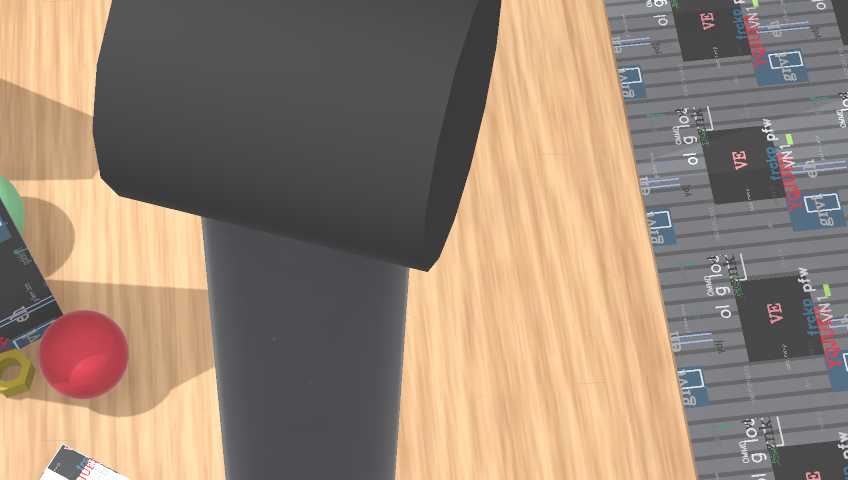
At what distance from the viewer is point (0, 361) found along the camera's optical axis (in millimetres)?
1009

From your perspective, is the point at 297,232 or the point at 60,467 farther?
the point at 60,467

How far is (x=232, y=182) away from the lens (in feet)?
1.540

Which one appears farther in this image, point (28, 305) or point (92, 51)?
point (92, 51)

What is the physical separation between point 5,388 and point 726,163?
1.235 meters

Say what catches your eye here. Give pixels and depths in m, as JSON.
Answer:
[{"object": "nut", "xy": [22, 379], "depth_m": 1.003}]

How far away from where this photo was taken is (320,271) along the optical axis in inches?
20.26

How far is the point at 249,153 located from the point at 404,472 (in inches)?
21.85

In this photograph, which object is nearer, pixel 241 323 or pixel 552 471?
pixel 241 323

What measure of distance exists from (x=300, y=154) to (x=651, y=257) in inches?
24.62

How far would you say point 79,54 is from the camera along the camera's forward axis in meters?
1.131

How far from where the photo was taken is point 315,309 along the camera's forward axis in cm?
53.0

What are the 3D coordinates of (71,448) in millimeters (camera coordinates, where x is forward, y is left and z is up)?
(974, 220, -130)

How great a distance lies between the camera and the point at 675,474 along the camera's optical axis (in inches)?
38.72

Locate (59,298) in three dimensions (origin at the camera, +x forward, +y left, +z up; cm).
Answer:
(104.4, 24.3, -3.9)

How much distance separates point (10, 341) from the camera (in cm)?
101.2

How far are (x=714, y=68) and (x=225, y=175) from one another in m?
1.697

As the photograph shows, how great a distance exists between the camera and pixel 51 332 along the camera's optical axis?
3.206 feet
